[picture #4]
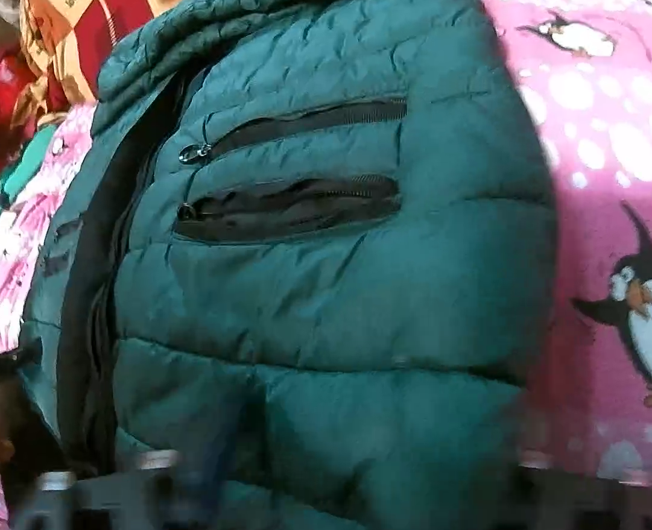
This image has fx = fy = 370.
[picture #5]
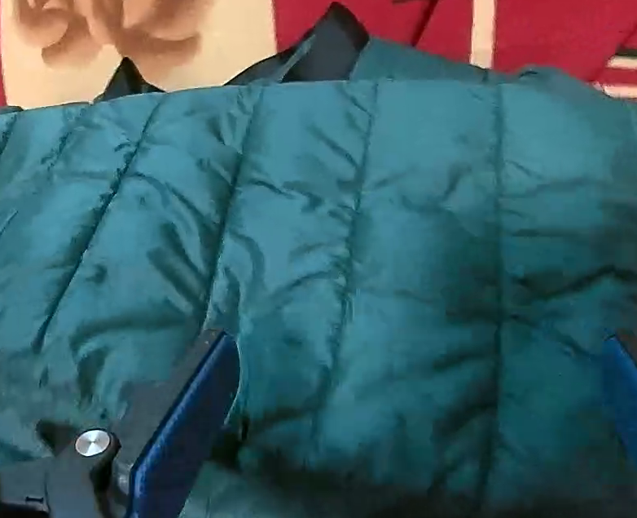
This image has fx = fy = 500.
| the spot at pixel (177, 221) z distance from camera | 6.9 inches |
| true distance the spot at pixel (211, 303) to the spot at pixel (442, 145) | 3.9 inches |
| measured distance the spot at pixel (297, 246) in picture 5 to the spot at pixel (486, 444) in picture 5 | 3.4 inches |
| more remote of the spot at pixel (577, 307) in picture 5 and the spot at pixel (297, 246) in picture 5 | the spot at pixel (297, 246) in picture 5 |
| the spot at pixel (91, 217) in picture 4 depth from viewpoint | 8.8 inches |
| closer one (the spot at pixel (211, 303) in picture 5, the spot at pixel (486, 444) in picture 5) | the spot at pixel (486, 444) in picture 5 |
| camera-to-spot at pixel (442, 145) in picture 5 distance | 6.9 inches |
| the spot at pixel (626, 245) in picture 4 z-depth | 3.6 inches |
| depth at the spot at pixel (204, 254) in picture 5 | 6.7 inches |
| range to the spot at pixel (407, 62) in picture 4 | 5.5 inches |
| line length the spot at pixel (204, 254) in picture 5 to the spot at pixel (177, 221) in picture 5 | 0.7 inches |
